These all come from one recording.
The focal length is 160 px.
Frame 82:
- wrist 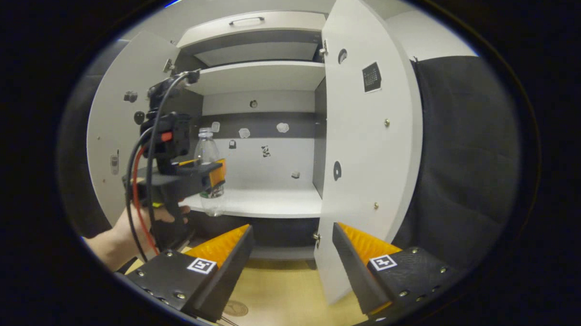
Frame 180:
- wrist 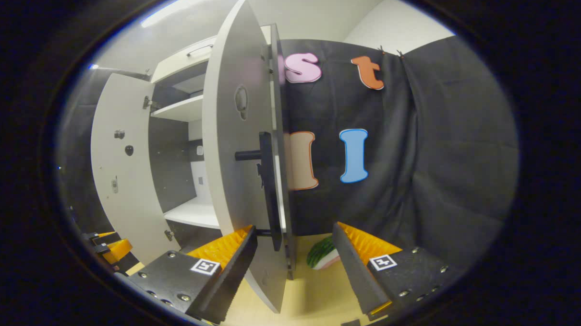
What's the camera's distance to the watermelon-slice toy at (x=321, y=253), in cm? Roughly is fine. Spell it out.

Fifty-three centimetres.

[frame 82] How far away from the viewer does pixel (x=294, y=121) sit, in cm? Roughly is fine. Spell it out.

Fifty-nine centimetres.

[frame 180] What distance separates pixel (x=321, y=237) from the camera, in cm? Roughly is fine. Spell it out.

Seventy-six centimetres.

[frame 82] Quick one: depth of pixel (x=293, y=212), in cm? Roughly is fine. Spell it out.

Thirty-eight centimetres.

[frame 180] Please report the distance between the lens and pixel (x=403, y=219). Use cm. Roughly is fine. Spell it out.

Seventy centimetres.

